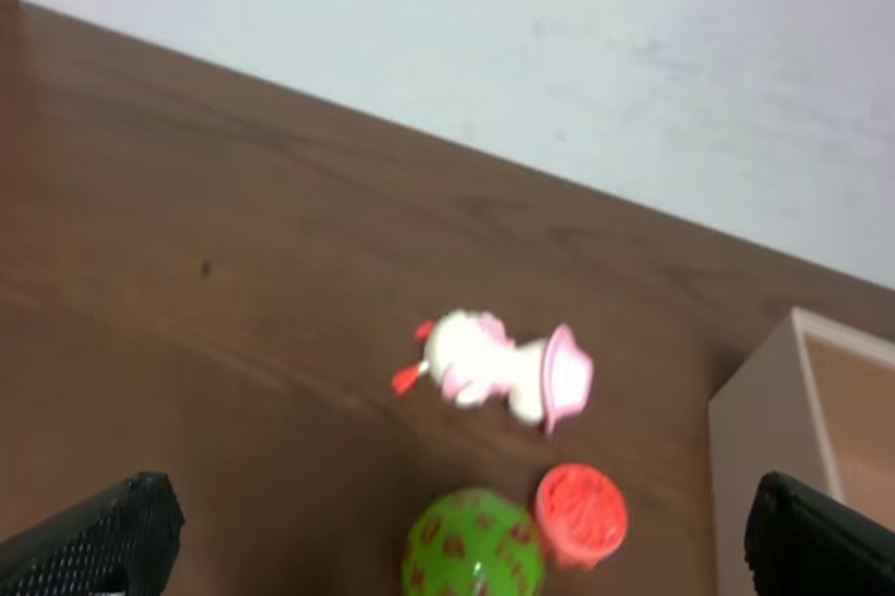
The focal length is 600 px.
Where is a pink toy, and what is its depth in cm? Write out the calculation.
Pixel: (536, 373)
Edges: (425, 345), (588, 387)
Apparent span = sqrt((588 - 425)**2 + (387 - 345)**2) = 168 px
Physical span ~ 10.2 cm
Distance = focal length * physical span / apparent span = 600 * 10.2 / 168 = 36.4 cm
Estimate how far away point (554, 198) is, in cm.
58.8
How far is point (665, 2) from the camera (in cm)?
49.6
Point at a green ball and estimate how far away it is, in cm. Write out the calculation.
Pixel: (475, 571)
Edges: (405, 557), (541, 557)
Apparent span = 541 - 405 = 136 px
Physical span ~ 6.1 cm
Distance = focal length * physical span / apparent span = 600 * 6.1 / 136 = 26.9 cm
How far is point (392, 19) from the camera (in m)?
0.554
